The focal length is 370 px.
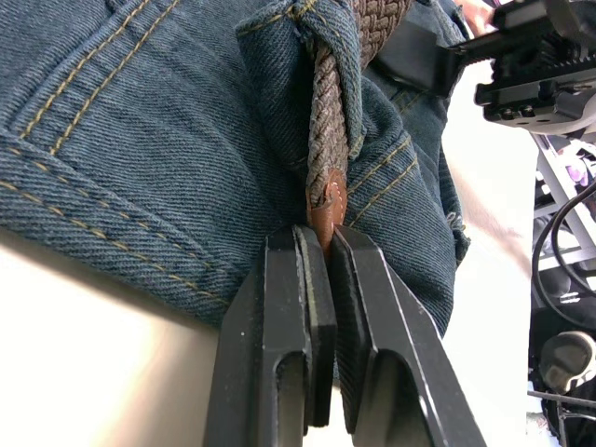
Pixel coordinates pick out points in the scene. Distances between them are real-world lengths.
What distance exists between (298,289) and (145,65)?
71mm

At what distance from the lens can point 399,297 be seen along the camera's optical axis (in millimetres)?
67

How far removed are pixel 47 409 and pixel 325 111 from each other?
8.1 cm

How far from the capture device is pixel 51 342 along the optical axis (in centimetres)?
6.9

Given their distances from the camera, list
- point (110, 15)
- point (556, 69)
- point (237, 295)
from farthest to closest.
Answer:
point (556, 69) → point (110, 15) → point (237, 295)

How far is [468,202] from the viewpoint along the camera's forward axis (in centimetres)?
21.8

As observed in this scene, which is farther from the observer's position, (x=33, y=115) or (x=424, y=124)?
(x=424, y=124)

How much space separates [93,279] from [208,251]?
2.4cm

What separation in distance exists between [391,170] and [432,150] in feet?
0.23

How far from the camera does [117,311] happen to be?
0.08 meters

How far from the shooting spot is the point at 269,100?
9.1 cm

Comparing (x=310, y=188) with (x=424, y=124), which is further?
(x=424, y=124)

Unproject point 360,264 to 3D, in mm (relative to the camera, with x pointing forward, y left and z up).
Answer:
(72, -13, -8)

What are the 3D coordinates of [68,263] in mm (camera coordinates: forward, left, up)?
(74, 46, -8)

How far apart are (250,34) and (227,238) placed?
4.8 centimetres

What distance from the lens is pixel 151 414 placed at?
7.4 cm

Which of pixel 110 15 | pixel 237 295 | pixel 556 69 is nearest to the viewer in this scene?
pixel 237 295

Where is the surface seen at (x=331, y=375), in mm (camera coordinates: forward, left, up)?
(65, -7, -27)

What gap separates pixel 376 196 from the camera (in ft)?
0.38

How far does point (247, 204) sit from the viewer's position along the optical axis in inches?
3.83

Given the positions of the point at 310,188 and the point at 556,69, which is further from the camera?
the point at 556,69

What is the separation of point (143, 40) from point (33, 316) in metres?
0.07

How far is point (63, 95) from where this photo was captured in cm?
7.7
